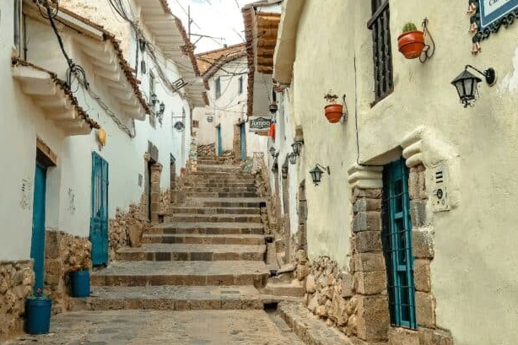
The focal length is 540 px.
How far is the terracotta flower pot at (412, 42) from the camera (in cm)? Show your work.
Endpoints: (411, 30), (411, 59)
Actual size ≈ 20.7 cm
Size in pixels = 59 − 30 = 29 px
Depth = focal length × actual size / size in pixels = 540 × 20.7 / 29 = 385.4 cm
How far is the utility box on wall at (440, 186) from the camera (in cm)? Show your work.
Endpoints: (438, 162), (442, 212)
Actual size ≈ 33.6 cm
Size in pixels = √((442 − 438)² + (212 − 162)²) = 50 px
Depth = focal length × actual size / size in pixels = 540 × 33.6 / 50 = 362.9 cm
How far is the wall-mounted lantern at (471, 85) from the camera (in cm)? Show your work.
Endpoints: (458, 98), (493, 68)
Actual size ≈ 27.4 cm
Size in pixels = √((493 − 458)² + (98 − 68)²) = 46 px
Depth = focal length × actual size / size in pixels = 540 × 27.4 / 46 = 321.7 cm
